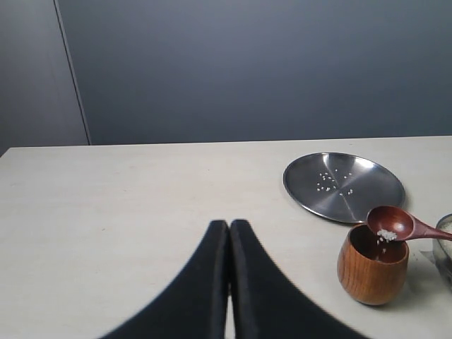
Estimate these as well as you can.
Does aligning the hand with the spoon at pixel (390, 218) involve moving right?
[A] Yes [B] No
[A]
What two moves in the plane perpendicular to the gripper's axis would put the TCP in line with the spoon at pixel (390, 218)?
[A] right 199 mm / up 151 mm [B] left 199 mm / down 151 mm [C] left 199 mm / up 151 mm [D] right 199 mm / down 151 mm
[D]
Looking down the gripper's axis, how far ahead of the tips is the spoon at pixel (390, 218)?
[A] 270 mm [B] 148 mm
[A]
